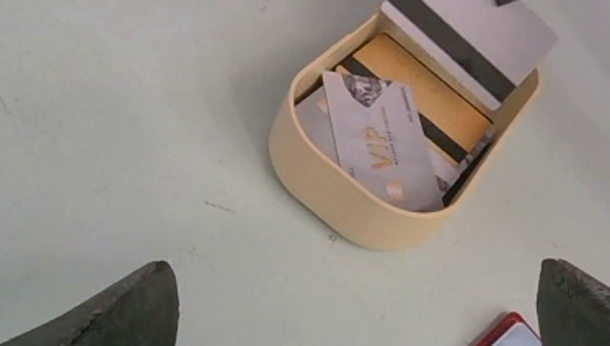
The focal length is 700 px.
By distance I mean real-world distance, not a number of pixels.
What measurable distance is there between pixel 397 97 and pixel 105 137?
154 mm

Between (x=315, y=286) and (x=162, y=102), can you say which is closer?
(x=315, y=286)

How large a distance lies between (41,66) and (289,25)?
5.83 inches

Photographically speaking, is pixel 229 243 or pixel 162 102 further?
pixel 162 102

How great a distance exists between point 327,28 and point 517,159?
0.479 feet

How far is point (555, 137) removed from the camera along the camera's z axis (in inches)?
18.21

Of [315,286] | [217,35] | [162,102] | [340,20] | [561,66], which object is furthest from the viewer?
[561,66]

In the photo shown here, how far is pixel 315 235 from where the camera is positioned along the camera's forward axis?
0.347 metres

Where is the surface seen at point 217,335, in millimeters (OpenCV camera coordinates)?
(-36, 69, 299)

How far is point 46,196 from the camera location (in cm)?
31.0

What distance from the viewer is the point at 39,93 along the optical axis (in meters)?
0.339

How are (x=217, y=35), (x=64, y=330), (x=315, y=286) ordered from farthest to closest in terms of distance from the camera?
1. (x=217, y=35)
2. (x=315, y=286)
3. (x=64, y=330)

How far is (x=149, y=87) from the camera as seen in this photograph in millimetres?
365

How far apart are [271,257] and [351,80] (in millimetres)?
109

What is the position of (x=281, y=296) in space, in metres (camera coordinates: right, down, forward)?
(-0.010, 0.056, 0.320)

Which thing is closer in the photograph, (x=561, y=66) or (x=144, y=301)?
(x=144, y=301)

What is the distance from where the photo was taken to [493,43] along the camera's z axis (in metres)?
0.377

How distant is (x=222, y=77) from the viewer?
0.387m

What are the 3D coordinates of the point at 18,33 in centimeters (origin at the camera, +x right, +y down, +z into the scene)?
(-13.9, -6.8, 35.6)

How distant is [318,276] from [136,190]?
0.093 meters

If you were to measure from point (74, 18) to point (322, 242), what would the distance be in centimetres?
17.2

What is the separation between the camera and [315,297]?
0.326 meters

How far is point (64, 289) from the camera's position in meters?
0.289
